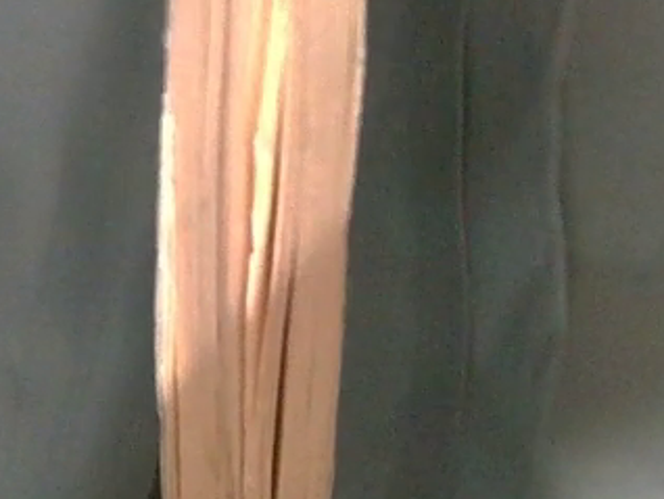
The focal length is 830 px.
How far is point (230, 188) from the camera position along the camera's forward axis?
0.064 m

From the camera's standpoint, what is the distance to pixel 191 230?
0.209 feet

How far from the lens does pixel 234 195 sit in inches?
2.51

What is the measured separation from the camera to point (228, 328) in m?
0.064

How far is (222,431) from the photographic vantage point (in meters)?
0.063

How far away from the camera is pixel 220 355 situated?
0.208 feet

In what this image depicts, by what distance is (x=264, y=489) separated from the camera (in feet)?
0.212
